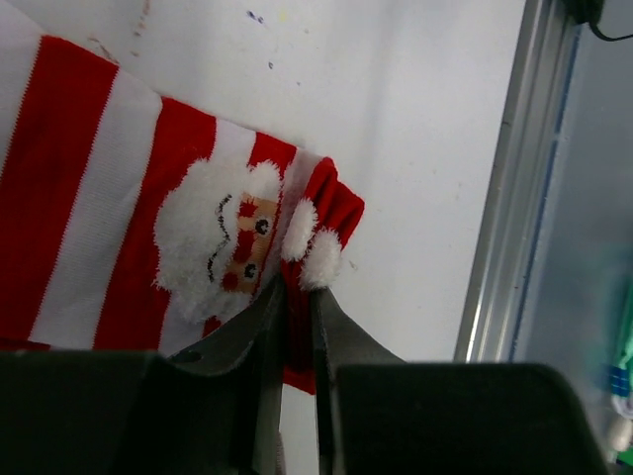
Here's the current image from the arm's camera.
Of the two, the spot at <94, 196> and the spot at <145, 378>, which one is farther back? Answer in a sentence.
The spot at <94, 196> is further.
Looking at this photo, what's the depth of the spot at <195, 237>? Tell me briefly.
About 12.0 cm.
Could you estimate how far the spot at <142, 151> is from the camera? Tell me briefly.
Maybe 10.8 cm.
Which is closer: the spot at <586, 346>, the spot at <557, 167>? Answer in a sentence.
The nearer one is the spot at <557, 167>.
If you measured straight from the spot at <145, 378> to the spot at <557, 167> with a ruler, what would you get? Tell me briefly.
Around 34.2 cm.
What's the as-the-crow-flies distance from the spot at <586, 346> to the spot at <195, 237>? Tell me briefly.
Straight line: 47.4 cm.
